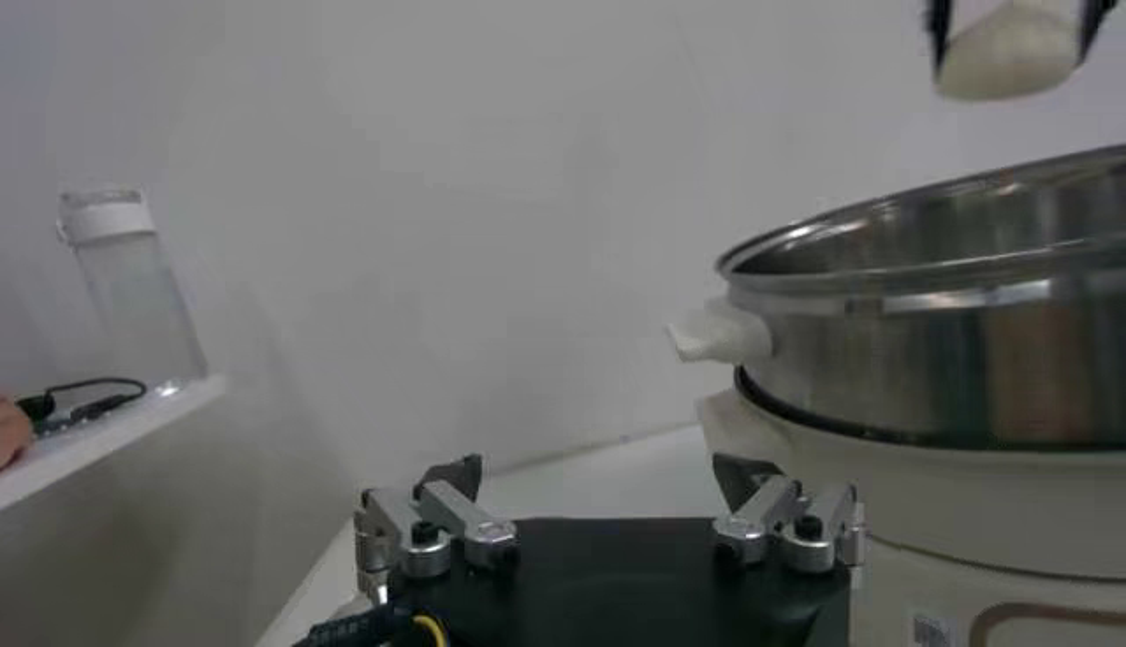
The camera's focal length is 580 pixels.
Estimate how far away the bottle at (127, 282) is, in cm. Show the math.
Physical span ≈ 20.1 cm
Endpoints: (92, 192), (169, 391)
Span in pixels = √((169 − 92)² + (391 − 192)²) = 213 px
Depth = focal length × physical span ÷ span in pixels = 580 × 20.1 ÷ 213 = 54.7 cm
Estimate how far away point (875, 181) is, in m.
0.631
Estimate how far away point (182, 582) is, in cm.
72.9
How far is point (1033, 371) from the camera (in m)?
0.198
